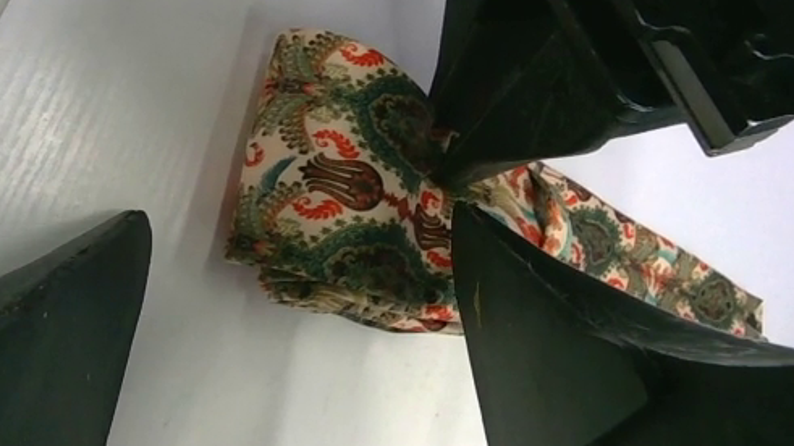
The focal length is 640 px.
Quick sanity check: is the fabric at x=340, y=222 closer than 3 cm to the end effector tips? yes
